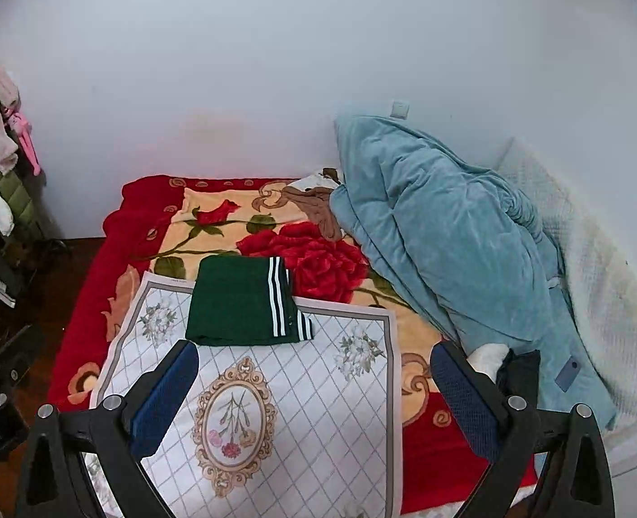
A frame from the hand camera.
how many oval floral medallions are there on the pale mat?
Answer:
there is one oval medallion in view.
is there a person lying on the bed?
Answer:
no, nobody's visible
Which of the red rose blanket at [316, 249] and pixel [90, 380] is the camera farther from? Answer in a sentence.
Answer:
I think the red rose blanket at [316, 249].
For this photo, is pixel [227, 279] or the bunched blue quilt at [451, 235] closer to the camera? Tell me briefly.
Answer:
The bunched blue quilt at [451, 235].
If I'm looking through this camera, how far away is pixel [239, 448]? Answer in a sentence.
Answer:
That's 52.6 centimetres.
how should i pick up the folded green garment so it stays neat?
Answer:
support it from underneath and keep it level so the folds don't come undone.
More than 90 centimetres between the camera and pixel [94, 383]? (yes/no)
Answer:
No.
